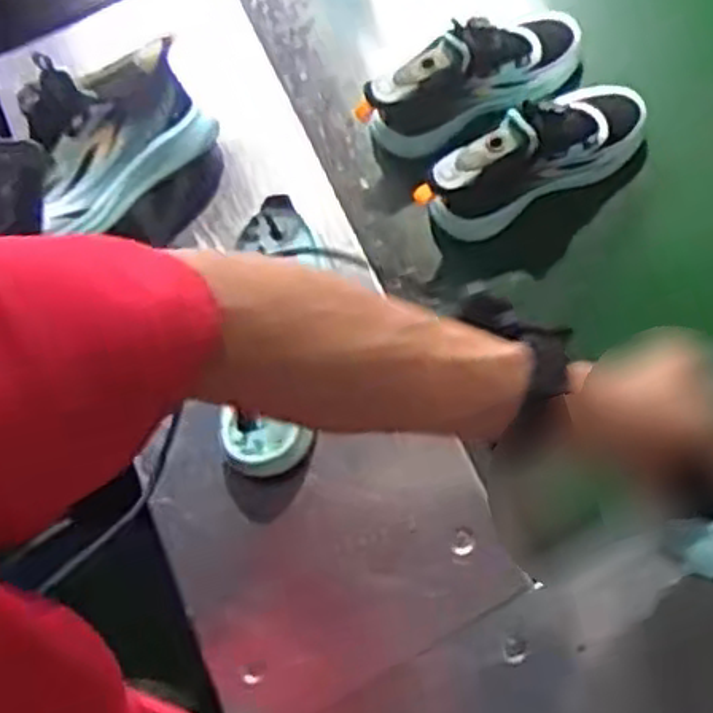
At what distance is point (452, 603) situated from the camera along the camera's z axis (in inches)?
30.37

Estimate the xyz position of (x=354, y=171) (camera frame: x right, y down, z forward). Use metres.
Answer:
(-0.001, -0.175, 0.887)

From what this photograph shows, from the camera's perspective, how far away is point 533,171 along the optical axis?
79.2 centimetres

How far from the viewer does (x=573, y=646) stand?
0.743m

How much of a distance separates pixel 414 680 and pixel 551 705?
0.103m

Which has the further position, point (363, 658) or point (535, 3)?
point (535, 3)

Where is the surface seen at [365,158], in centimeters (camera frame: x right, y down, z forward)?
(0.9, -18.9, 89.5)

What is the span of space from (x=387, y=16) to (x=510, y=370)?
2.456 feet

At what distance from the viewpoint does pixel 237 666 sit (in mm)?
796

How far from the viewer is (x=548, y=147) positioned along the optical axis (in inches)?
30.69

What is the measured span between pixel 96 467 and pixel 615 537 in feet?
1.066

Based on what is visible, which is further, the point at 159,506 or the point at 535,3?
the point at 535,3

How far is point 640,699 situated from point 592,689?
3.5cm

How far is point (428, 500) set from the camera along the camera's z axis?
0.784 metres

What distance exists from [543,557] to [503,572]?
17.8 cm

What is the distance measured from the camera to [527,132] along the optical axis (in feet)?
2.533

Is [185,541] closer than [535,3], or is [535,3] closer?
[185,541]

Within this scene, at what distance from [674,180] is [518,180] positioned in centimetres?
23.2

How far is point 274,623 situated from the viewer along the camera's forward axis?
795 mm

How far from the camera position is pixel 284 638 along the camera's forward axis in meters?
0.793

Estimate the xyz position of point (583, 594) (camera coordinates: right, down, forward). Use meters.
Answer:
(0.174, 0.174, 0.742)
